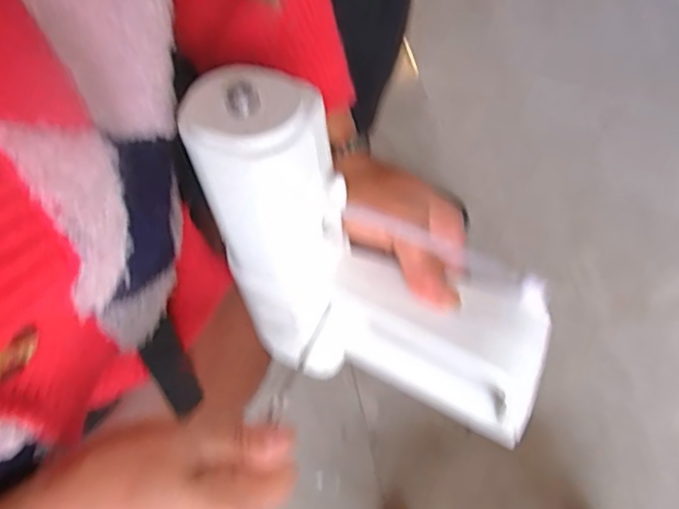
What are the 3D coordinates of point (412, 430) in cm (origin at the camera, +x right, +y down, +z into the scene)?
(8.7, 21.1, 72.0)

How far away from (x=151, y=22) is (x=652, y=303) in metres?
0.72

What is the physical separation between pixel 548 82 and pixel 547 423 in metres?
0.47

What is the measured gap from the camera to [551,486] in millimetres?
686

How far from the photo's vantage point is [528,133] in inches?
33.78

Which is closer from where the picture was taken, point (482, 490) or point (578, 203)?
point (482, 490)

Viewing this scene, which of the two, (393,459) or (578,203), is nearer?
(393,459)

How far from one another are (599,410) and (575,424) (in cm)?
3.5

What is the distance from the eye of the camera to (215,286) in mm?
507

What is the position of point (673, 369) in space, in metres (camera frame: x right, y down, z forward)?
(0.408, 0.141, 0.750)

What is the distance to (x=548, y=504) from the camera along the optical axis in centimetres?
67.7

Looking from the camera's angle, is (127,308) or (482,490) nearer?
(127,308)

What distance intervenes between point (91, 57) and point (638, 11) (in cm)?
87.6

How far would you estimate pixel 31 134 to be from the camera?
0.675ft

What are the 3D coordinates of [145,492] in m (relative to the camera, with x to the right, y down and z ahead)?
(-0.083, 0.102, 0.252)

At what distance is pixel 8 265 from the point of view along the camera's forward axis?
20.5 cm

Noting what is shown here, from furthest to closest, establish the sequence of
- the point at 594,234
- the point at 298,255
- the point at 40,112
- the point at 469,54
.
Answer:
the point at 469,54 > the point at 594,234 > the point at 298,255 > the point at 40,112

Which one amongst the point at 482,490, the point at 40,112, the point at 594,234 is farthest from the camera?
the point at 594,234

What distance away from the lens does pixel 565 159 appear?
0.84 m

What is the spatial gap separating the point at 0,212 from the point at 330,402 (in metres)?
0.57

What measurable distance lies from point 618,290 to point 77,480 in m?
0.70

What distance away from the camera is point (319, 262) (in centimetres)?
31.3

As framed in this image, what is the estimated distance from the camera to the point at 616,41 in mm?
876
